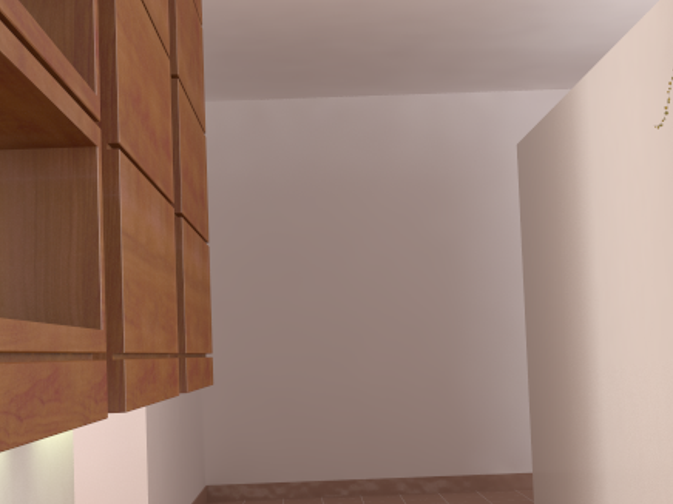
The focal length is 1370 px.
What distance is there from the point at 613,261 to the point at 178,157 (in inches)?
97.9

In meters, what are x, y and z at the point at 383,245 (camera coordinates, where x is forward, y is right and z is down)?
(8.58, 0.29, -0.04)

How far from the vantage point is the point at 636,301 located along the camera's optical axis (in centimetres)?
497

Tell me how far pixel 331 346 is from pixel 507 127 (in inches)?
69.8

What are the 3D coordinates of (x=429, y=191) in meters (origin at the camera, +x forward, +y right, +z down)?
(8.61, 0.59, -0.38)

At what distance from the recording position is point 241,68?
7.68m

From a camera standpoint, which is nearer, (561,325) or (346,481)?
(561,325)

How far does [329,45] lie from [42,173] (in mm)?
5327

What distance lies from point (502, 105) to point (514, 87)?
17 cm

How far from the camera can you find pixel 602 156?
17.8ft

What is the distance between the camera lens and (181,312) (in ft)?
10.8

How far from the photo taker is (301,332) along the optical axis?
8.53m

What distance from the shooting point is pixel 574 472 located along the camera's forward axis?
20.5 ft

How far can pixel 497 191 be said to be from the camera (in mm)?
8620

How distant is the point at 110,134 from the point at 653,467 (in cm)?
313

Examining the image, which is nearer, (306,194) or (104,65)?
(104,65)

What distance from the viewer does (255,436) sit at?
8478 millimetres

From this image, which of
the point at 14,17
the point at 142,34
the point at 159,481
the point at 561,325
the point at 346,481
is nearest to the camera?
the point at 14,17

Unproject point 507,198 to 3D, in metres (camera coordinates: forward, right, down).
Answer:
(8.62, 1.07, -0.34)

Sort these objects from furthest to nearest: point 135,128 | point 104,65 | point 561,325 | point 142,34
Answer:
1. point 561,325
2. point 142,34
3. point 135,128
4. point 104,65

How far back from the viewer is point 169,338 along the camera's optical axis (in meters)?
2.89

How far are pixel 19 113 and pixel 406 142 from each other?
23.0 ft

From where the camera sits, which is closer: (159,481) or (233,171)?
(159,481)
